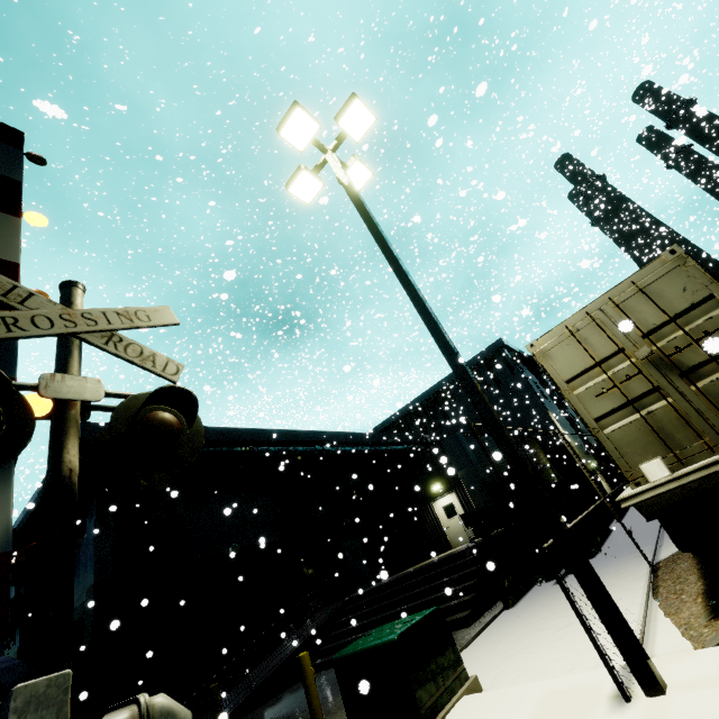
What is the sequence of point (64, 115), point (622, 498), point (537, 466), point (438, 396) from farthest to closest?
1. point (438, 396)
2. point (537, 466)
3. point (622, 498)
4. point (64, 115)

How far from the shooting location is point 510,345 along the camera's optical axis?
35.7 metres

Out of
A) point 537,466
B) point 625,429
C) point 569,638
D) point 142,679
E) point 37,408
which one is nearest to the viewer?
point 37,408

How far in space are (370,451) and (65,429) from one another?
76.1 ft

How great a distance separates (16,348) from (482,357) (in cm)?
3547

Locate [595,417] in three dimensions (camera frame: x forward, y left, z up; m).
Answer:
(5.64, -3.71, -0.91)

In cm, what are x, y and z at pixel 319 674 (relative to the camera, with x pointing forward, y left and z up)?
(1131, 125, -992)

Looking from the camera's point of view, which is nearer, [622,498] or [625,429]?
[622,498]

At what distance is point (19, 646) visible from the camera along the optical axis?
16469 millimetres

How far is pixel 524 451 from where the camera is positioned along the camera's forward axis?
26.8 m

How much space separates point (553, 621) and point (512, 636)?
2.80 ft

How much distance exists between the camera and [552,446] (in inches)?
1219

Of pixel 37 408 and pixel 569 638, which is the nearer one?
pixel 37 408

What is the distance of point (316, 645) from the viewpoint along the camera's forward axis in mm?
12656

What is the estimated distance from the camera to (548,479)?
27641 millimetres

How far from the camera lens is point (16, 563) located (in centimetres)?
218

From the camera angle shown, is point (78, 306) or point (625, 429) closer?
point (78, 306)

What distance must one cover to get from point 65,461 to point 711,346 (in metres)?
6.21

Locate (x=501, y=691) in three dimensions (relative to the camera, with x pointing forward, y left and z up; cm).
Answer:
(470, -186, -434)

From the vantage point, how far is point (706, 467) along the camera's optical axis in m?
4.43

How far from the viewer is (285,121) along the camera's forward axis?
7.21m

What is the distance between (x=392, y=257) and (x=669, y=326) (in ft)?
14.0

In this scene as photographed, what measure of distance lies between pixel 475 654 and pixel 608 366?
6122mm
